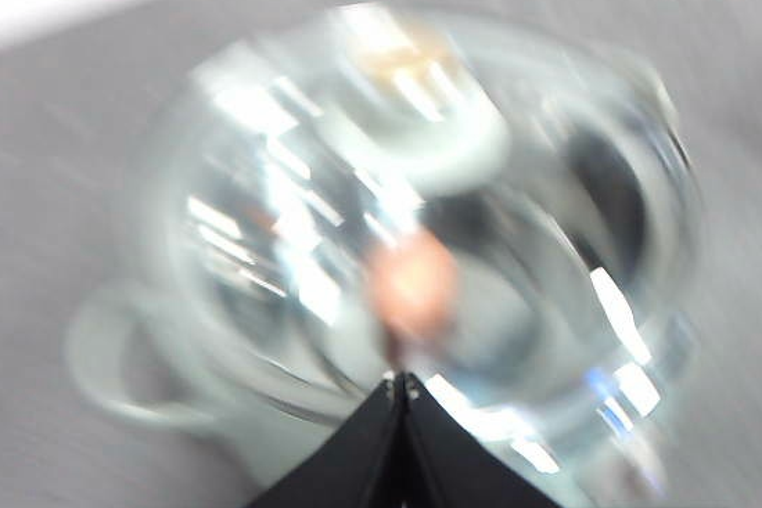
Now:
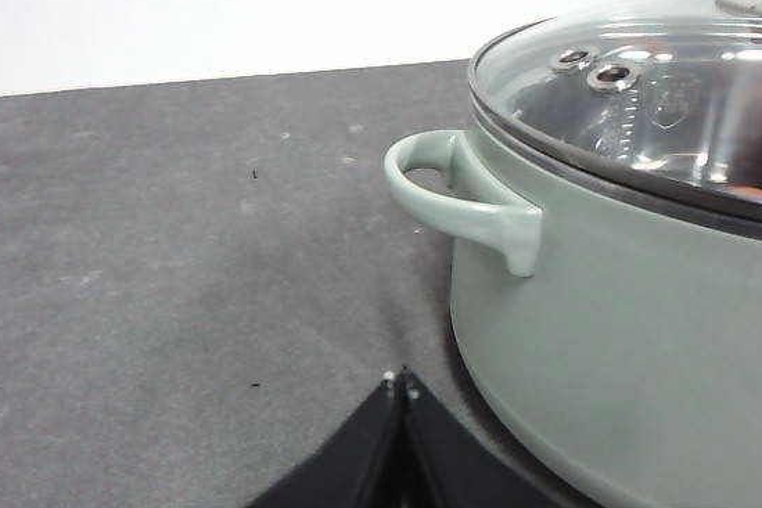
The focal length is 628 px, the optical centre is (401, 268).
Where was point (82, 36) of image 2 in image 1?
out of view
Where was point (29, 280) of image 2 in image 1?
out of view
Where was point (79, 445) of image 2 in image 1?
out of view
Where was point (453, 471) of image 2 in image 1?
on the gripper
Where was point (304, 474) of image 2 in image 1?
on the gripper
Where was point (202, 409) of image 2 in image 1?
out of view
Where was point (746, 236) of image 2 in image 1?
hidden
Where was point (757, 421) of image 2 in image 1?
out of view
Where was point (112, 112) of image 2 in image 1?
out of view
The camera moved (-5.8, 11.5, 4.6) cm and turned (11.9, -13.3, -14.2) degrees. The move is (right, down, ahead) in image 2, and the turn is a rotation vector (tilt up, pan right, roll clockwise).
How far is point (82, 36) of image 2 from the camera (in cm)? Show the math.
Match in image 1: out of view, so can't triangulate
Depth ≈ 68.6 cm
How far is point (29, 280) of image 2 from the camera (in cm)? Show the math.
Match in image 1: out of view, so can't triangulate
Depth ≈ 38.6 cm
